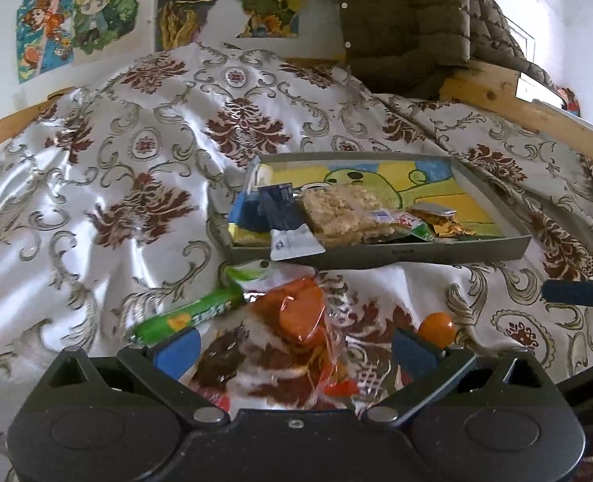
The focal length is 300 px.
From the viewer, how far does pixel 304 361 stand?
0.20 meters

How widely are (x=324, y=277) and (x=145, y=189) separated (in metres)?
0.29

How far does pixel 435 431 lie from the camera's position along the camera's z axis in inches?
1.88

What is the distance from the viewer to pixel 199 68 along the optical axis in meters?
0.58

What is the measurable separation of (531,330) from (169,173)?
519 mm

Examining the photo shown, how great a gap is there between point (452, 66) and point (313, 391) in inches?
32.66

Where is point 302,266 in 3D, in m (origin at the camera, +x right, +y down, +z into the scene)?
(0.005, 0.023, 0.269)

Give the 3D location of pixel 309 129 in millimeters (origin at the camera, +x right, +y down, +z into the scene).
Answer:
(27, -226, 574)

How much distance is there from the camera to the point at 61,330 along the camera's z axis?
0.16m

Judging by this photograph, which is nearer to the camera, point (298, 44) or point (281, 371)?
point (281, 371)

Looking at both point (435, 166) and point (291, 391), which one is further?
point (435, 166)

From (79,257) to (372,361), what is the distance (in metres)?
0.29

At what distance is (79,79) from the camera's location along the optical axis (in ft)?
2.32

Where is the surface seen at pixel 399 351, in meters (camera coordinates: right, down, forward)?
(0.048, 0.051, 0.124)

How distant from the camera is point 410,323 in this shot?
0.782 feet

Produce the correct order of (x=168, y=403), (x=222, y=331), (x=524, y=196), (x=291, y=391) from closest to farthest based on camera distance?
(x=168, y=403)
(x=291, y=391)
(x=222, y=331)
(x=524, y=196)

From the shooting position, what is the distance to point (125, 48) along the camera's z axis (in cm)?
73.1

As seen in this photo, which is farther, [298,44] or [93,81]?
[298,44]

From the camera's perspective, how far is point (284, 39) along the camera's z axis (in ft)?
3.06

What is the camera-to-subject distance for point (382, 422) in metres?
0.05

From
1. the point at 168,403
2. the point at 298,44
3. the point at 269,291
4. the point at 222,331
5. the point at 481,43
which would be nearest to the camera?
the point at 168,403

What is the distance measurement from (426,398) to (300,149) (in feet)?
1.73

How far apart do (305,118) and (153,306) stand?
50.0 cm
